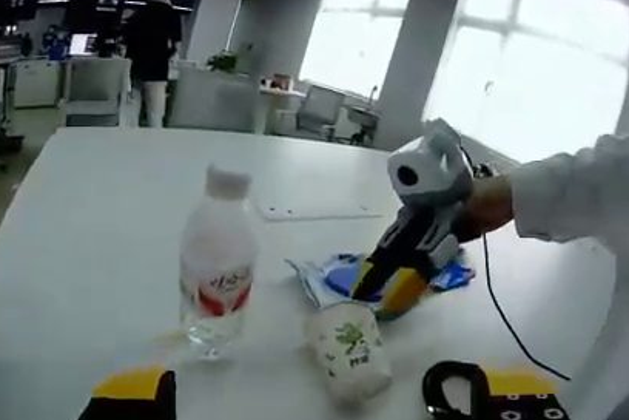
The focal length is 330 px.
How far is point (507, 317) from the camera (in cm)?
47.6
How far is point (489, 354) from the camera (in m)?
0.379
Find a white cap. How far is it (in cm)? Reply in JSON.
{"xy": [225, 186], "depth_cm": 20.5}
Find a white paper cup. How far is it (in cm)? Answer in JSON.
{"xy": [341, 332], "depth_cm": 27.5}
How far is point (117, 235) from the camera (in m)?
0.386
